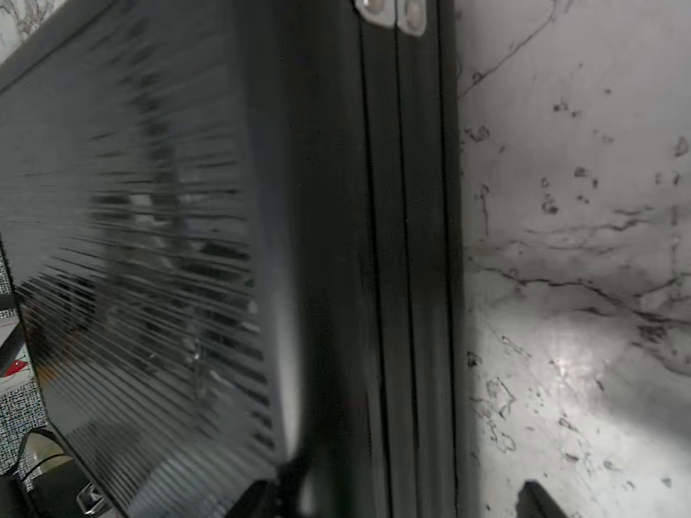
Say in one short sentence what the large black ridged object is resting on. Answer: The black ridged object is on a white surface with dark veins.
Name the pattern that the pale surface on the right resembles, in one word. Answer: Marble
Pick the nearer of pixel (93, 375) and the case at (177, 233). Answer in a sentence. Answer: It looks like the case at (177, 233) is nearer.
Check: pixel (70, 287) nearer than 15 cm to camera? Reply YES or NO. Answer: NO
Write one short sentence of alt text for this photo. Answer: A close-up, tilted view shows a dark, ridged case with metal fittings on a pale, veined surface.
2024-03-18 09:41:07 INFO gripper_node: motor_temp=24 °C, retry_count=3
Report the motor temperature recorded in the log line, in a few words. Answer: 24 °C
